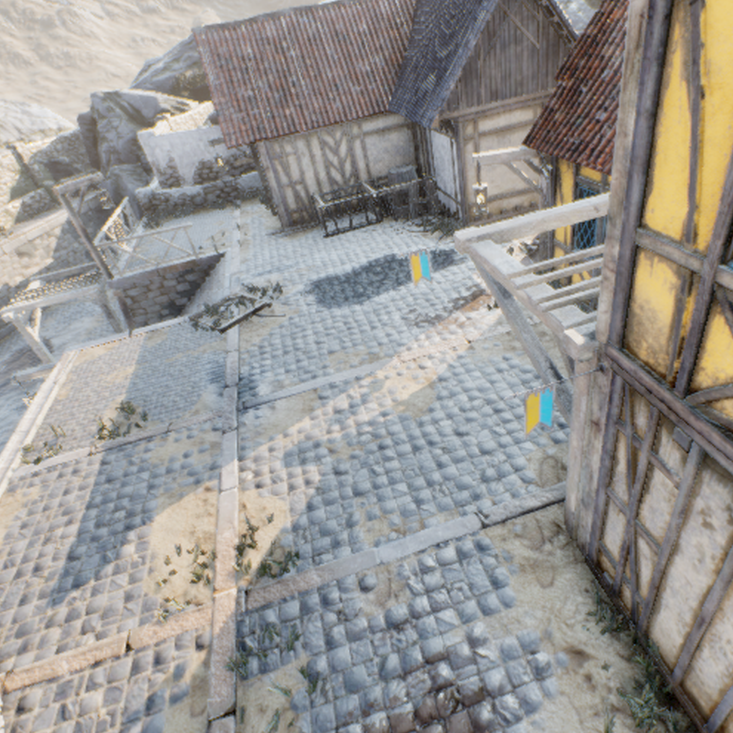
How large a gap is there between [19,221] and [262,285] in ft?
69.5

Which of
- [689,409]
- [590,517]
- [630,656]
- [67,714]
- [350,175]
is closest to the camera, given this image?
[689,409]

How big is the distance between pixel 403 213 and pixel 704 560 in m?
14.3

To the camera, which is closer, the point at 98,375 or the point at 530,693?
the point at 530,693

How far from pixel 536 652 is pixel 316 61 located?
17719 millimetres

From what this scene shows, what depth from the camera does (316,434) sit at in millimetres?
8154

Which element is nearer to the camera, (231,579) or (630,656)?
(630,656)

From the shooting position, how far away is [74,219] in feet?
51.1

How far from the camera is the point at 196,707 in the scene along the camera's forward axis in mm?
5015

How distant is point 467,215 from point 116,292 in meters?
11.8

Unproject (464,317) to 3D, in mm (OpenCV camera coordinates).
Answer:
(2155, -1042, 10243)

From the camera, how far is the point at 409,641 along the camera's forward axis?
5.03 metres

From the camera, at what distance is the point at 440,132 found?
1420 centimetres

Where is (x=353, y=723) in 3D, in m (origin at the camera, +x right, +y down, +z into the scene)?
(-0.12, 3.53, 4.53)

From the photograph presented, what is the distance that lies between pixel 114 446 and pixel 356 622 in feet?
19.8

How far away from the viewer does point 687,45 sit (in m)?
2.30

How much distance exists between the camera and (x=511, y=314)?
5.66 metres

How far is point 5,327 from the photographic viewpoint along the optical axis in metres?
23.4

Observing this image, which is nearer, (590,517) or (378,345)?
(590,517)

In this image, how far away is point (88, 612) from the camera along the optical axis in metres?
6.29

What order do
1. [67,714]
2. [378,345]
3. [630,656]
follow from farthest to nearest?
[378,345] → [67,714] → [630,656]

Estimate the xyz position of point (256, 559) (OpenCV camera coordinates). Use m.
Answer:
(-1.45, 2.59, 6.37)

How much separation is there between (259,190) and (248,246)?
6376mm
